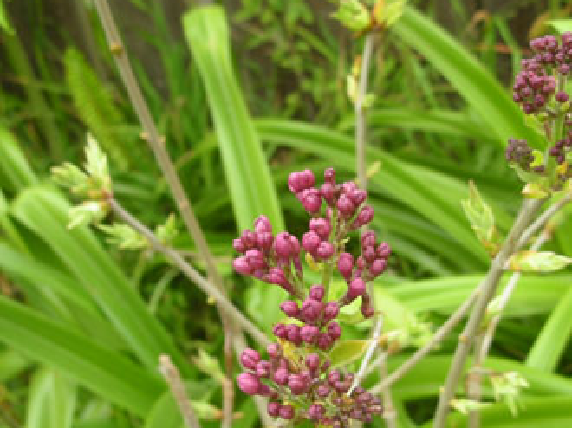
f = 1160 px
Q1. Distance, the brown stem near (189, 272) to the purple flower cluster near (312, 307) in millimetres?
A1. Around 153 millimetres.

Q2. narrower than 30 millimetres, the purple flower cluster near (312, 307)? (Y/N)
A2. N

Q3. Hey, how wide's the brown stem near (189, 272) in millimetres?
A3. Looks like 5 millimetres.

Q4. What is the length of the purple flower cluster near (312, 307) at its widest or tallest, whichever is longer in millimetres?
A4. Probably 77 millimetres.

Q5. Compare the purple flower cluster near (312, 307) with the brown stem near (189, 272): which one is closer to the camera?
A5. The nearer one is the purple flower cluster.

